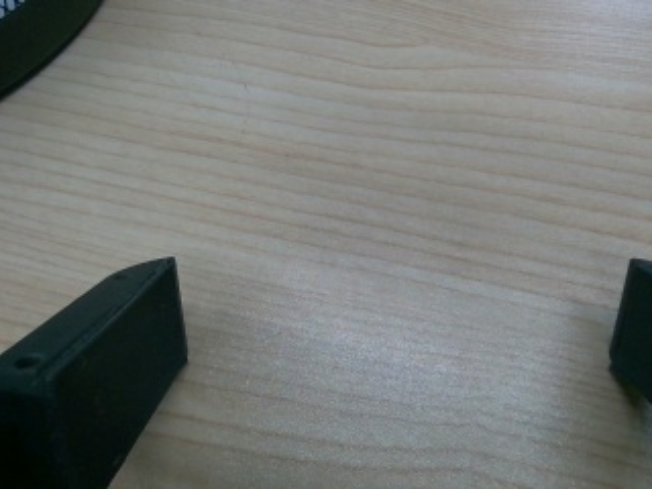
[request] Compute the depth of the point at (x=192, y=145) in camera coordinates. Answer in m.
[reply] 0.166
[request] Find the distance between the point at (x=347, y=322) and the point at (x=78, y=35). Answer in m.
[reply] 0.173
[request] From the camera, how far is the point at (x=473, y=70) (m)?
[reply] 0.176
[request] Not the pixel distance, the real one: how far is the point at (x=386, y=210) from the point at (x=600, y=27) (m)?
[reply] 0.136
